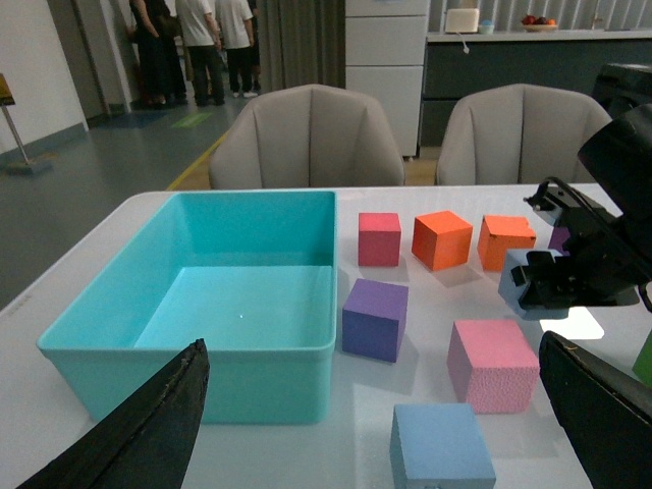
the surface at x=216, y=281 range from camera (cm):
57.3
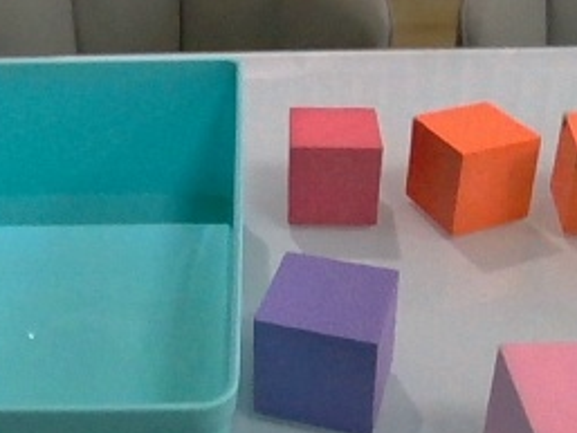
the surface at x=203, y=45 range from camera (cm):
110.4
